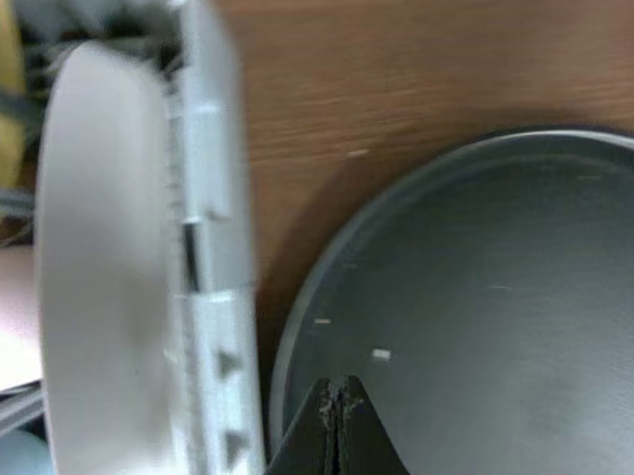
In this image, the depth of the round tray at (x=523, y=295) is roughly 29 cm.
The depth of the point at (x=288, y=450) is 7 cm.
From the camera's viewpoint, the farther of the point at (x=565, y=173) and the point at (x=6, y=269) is the point at (x=565, y=173).
Measured from the camera, the point at (x=354, y=207) is 30 cm away.
Of the point at (x=488, y=11) and the point at (x=225, y=159), the one in front from the camera's view is the point at (x=225, y=159).
Measured point to point, the point at (x=225, y=159) and the round tray at (x=523, y=295) are 21 cm apart.
The camera depth at the point at (x=607, y=304) is 29 cm.
From the point at (x=488, y=11) to the point at (x=6, y=269) it is 32 cm.
